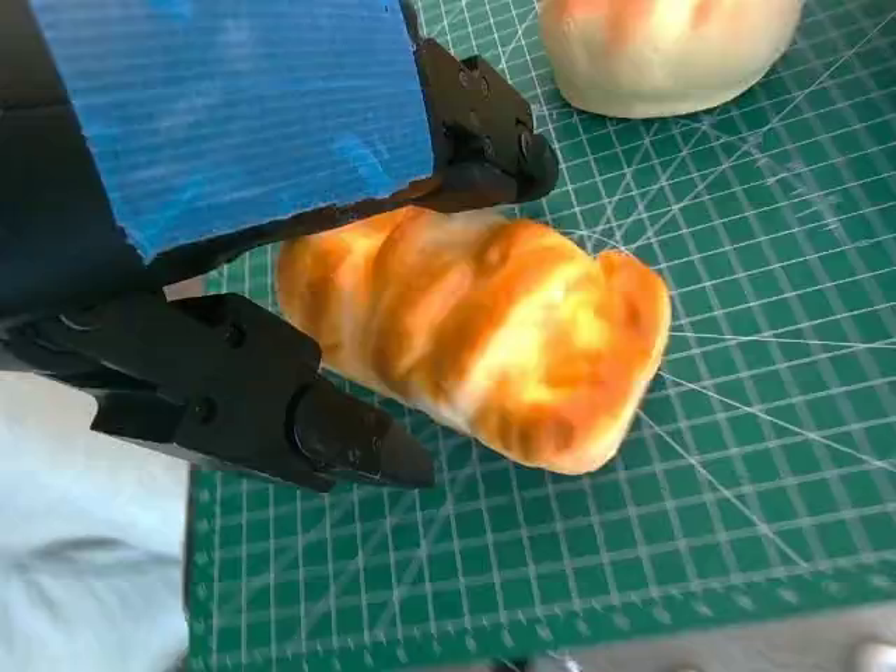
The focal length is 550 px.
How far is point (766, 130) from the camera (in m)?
0.17
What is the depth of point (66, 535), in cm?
18.7
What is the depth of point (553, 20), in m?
0.16
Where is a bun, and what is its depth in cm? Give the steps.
Location: (658, 48)
Endpoints: (548, 59), (777, 59)
Size in the image = 777 - 548 = 229 px
Real size ≈ 6.8 cm
Depth = focal length * real size / size in the image = 550 * 6.8 / 229 = 16.3 cm
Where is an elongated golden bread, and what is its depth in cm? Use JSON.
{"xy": [476, 338], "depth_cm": 11.6}
